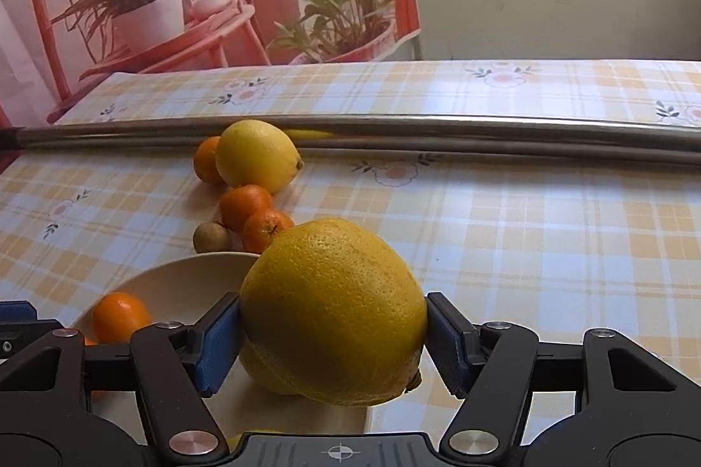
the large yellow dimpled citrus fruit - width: 5.0 centimeters.
